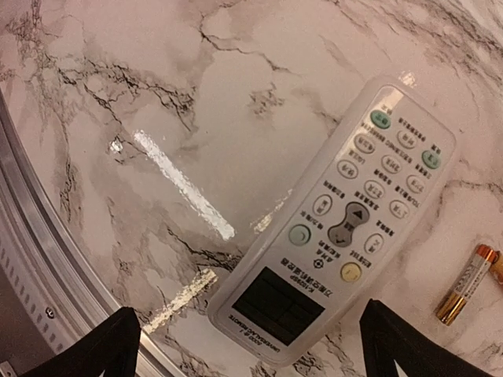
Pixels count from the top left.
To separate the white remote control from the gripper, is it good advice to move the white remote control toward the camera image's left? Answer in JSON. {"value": "no"}
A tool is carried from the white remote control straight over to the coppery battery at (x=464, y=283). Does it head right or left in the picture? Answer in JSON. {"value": "right"}
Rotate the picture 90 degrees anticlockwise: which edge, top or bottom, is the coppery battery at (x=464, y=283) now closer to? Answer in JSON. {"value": "top"}
